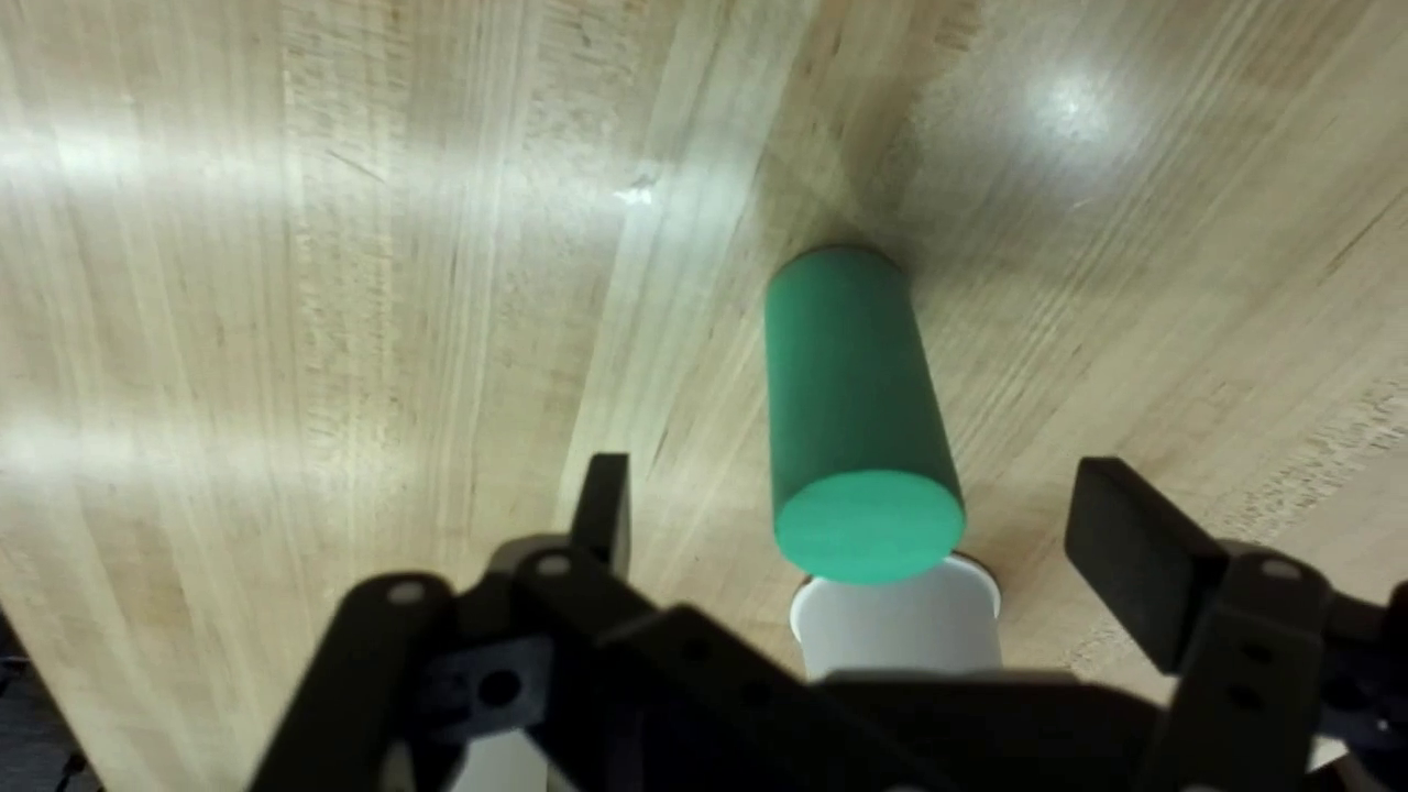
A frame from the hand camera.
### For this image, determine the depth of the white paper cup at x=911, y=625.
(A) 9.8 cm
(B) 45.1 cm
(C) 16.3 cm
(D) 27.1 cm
(D)

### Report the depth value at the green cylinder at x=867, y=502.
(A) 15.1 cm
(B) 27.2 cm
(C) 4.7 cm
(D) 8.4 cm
(A)

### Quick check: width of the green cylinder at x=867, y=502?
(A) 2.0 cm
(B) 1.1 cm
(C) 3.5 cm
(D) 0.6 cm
(C)

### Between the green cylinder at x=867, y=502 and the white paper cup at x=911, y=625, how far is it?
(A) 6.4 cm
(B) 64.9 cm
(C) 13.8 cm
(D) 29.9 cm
(C)

